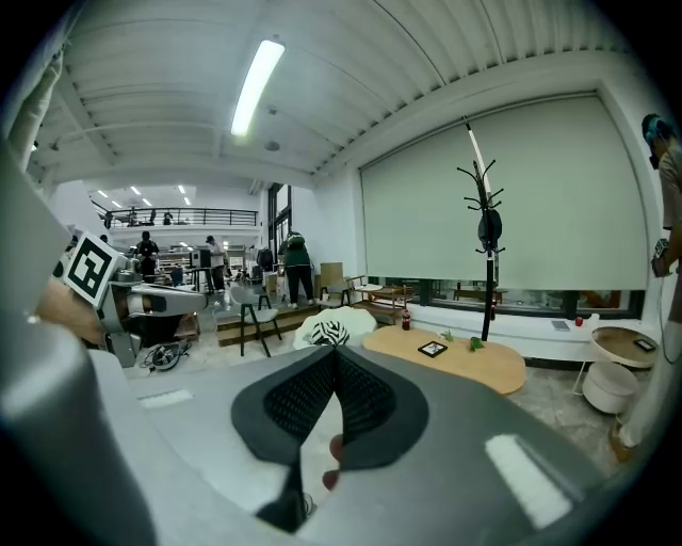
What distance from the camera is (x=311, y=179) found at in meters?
2.902

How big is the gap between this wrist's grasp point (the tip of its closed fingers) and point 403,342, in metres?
1.034

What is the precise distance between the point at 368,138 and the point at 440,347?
95.77 inches

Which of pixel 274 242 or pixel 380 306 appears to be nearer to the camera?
pixel 380 306

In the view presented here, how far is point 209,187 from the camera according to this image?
16.017ft

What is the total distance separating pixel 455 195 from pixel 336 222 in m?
1.760

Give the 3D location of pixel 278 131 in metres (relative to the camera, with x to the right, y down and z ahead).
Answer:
(-0.770, -1.759, 1.692)

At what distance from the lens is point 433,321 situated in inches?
59.30

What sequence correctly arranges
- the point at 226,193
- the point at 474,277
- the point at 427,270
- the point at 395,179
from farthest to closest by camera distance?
1. the point at 226,193
2. the point at 395,179
3. the point at 427,270
4. the point at 474,277

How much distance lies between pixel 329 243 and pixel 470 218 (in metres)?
2.089

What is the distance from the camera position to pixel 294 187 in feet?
12.188

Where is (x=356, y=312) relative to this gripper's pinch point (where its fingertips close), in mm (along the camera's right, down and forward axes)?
(218, 473, 1617)

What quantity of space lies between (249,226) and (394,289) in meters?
6.222

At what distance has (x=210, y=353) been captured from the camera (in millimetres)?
1418

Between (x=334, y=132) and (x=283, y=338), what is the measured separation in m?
2.846

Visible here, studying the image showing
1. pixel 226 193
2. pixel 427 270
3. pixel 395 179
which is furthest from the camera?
pixel 226 193

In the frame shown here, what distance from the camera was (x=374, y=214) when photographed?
2.240m

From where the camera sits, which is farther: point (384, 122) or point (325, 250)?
point (325, 250)

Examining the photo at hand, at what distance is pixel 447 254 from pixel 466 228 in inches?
13.04

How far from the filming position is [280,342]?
1804mm

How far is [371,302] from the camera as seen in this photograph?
2059 millimetres

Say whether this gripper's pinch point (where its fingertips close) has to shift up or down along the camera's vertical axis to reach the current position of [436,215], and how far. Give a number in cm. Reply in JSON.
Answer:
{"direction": "up", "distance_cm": 59.4}

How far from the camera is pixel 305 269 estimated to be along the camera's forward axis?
2676 millimetres

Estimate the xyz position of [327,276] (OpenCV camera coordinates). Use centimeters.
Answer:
(-17.1, 20.5, 286.5)

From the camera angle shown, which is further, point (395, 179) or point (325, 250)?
point (325, 250)

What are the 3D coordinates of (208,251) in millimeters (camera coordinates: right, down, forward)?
(-3202, -349, 3375)

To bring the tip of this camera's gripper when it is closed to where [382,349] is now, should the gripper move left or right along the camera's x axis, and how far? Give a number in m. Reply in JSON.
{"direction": "right", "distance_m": 0.276}
